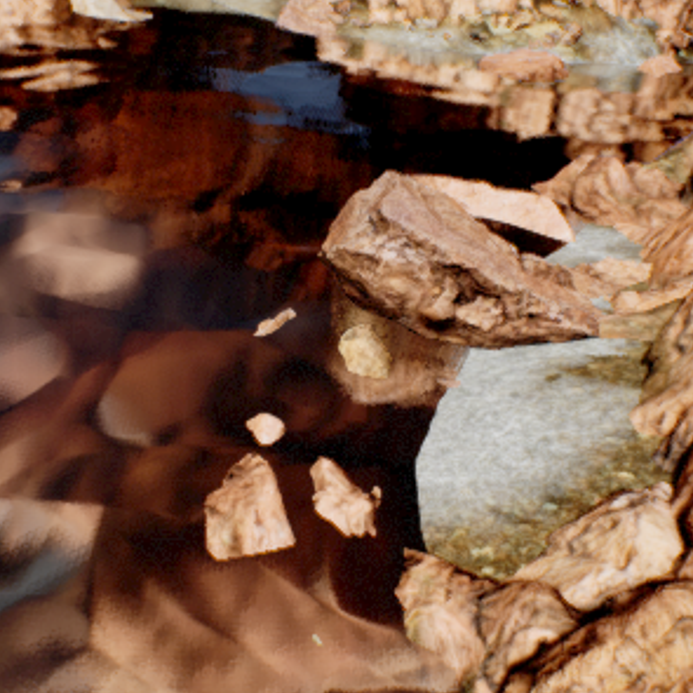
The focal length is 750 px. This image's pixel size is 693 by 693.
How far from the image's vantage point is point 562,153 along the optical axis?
25216 millimetres

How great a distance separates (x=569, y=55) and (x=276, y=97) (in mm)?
20186

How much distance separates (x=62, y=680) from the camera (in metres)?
7.68

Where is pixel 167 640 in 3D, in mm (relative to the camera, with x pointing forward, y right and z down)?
(8207, -1959, 3196)

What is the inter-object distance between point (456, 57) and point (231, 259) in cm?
2544

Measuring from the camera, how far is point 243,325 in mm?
13793

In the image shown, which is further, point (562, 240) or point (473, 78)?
point (473, 78)

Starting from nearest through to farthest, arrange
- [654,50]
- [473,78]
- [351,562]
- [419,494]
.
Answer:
[351,562], [419,494], [473,78], [654,50]

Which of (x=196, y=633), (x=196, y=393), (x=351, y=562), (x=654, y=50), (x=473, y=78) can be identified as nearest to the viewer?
(x=196, y=633)

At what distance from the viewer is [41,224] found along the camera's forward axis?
16076 mm

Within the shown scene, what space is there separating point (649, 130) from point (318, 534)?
25473mm

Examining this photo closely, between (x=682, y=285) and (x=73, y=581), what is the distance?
458 inches

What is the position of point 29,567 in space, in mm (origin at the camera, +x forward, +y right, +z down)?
(8749, -3727, 2581)

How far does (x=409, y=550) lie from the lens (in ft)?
31.8

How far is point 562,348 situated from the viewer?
539 inches

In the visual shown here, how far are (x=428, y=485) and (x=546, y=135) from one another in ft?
64.6

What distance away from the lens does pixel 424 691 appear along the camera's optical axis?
810 cm

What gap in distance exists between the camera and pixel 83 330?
42.6ft

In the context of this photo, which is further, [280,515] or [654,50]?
[654,50]

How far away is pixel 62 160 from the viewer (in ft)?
63.4

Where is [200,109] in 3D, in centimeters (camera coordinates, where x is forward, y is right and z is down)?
(2455, -485, -785)

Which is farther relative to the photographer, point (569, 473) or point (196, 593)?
point (569, 473)

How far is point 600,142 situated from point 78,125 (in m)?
17.7
